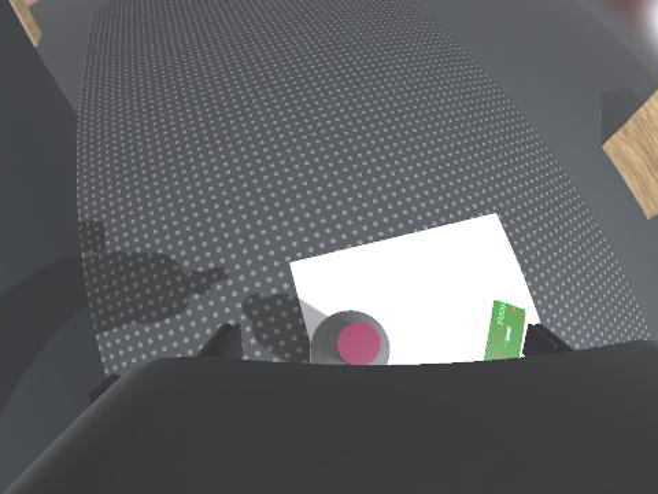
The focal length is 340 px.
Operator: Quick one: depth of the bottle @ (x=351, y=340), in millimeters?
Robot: 225 millimeters.
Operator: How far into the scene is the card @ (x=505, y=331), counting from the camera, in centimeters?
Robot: 39.0 centimeters.
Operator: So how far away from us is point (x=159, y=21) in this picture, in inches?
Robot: 23.7 inches.
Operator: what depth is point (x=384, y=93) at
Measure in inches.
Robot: 20.8 inches.
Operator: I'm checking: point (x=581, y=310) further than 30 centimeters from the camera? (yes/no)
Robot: Yes.
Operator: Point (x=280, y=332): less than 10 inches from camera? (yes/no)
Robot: No.
